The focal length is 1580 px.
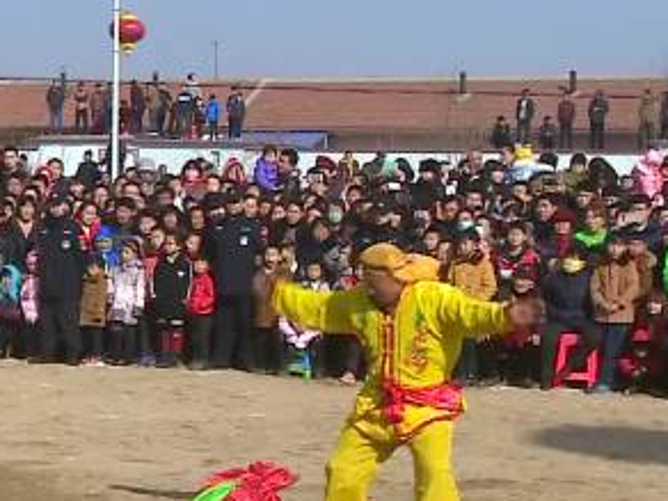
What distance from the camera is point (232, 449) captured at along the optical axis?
32.1 feet

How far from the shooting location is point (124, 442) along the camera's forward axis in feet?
32.3

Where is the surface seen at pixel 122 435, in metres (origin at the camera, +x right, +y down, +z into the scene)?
(-1.37, 1.20, 10.12)

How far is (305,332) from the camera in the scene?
45.3 feet

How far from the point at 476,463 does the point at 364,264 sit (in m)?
2.70

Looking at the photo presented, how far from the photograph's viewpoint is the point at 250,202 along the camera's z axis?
14897 mm

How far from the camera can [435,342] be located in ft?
22.8

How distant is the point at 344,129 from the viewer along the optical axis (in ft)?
140

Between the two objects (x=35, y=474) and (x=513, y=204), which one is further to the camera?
(x=513, y=204)

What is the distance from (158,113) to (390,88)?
54.7ft

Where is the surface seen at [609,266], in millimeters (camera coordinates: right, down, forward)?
(2254, 136, 13239)

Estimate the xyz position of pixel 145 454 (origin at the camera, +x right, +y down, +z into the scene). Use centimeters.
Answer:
(-114, 123, 945)

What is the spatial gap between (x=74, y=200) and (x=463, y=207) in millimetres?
3801

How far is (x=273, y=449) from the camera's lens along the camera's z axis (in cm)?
986

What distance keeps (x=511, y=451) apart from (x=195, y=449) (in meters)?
1.95

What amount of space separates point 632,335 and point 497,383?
1.17 metres

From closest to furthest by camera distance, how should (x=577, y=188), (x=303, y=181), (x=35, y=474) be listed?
(x=35, y=474), (x=577, y=188), (x=303, y=181)

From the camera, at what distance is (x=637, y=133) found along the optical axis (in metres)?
34.2

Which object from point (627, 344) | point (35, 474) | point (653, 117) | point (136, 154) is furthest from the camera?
point (653, 117)

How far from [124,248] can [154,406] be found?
131 inches

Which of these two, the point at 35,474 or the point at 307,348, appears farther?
the point at 307,348

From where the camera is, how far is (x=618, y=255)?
13210 millimetres
